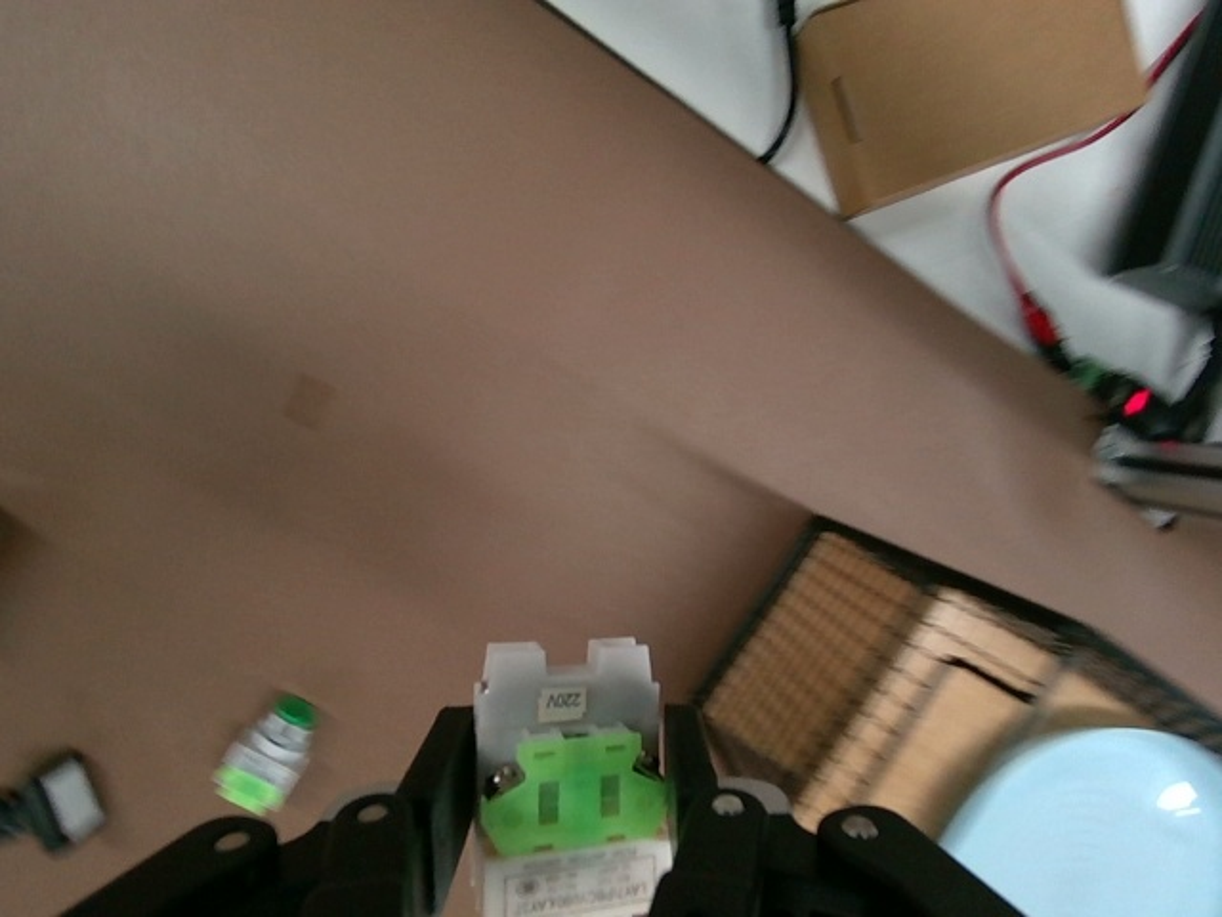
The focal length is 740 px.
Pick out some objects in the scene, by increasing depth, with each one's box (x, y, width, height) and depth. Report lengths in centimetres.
1. black wire mesh basket: [695, 520, 527, 313]; 35.6 cm
2. light blue plate: [941, 728, 281, 189]; 36.4 cm
3. small bottle with green cap: [214, 695, 103, 121]; 44.8 cm
4. brown cardboard box: [798, 0, 348, 216]; 45.1 cm
5. red cable: [987, 13, 214, 335]; 50.7 cm

